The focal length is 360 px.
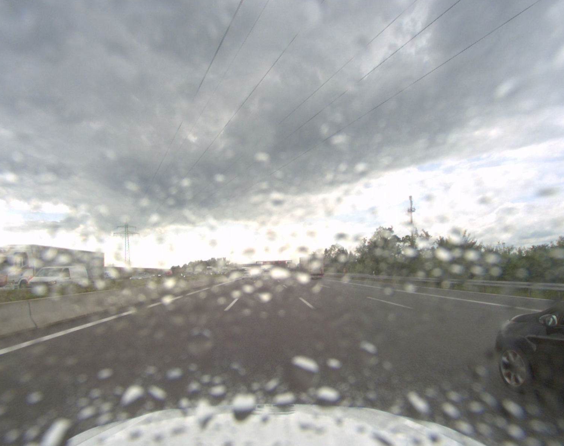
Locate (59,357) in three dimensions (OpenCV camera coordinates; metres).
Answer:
(-4.08, 2.41, 6.11)

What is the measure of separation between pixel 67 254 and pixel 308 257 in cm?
3321

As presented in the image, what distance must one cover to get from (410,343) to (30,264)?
108ft

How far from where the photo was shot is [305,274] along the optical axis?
5573cm

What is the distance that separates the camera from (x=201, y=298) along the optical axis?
19.5 metres

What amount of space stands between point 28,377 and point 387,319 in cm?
903

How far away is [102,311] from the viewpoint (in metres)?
13.3

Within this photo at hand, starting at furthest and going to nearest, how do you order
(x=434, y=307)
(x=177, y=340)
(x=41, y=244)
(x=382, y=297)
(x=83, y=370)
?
(x=41, y=244)
(x=382, y=297)
(x=434, y=307)
(x=177, y=340)
(x=83, y=370)

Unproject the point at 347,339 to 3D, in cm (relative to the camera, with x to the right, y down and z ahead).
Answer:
(139, 248, 761)

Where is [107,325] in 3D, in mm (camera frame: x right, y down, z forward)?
(-5075, 2914, 9847)

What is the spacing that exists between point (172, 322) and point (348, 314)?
5796 mm

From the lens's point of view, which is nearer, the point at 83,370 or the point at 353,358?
the point at 83,370

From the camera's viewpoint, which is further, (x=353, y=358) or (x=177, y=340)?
(x=177, y=340)

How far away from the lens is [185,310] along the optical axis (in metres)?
13.8

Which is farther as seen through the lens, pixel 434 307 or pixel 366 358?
pixel 434 307

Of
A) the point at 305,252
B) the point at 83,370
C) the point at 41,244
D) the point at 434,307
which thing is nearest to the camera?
the point at 83,370

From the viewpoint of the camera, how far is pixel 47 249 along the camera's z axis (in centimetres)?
3203

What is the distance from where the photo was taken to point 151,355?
6.24 meters

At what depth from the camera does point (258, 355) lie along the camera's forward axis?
6185 mm

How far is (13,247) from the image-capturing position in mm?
28559

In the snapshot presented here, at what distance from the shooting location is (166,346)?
6.91 metres

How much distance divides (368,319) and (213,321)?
15.2 ft

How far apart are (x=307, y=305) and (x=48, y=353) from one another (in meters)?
10.6
